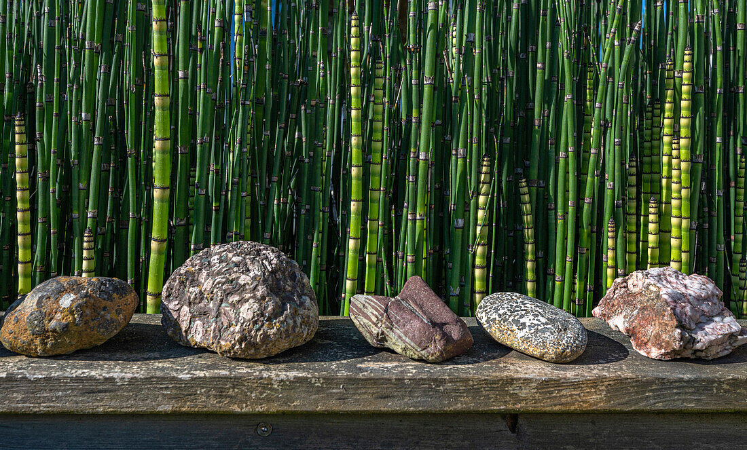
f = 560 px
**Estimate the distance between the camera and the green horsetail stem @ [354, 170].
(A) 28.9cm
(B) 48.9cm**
B

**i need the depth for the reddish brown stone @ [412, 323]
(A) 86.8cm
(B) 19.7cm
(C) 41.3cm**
C

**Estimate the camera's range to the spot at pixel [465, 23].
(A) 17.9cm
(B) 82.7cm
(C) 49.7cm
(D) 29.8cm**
C

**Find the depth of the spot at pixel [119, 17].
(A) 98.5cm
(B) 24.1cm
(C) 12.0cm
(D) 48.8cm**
D

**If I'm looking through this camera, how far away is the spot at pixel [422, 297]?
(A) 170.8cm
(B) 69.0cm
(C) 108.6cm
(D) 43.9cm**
D

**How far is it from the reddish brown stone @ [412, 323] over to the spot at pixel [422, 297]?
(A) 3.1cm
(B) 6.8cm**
A

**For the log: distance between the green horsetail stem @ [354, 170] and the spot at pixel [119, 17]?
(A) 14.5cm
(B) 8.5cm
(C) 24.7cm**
C

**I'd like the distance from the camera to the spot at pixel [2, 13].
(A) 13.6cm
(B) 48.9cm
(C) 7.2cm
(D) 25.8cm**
B

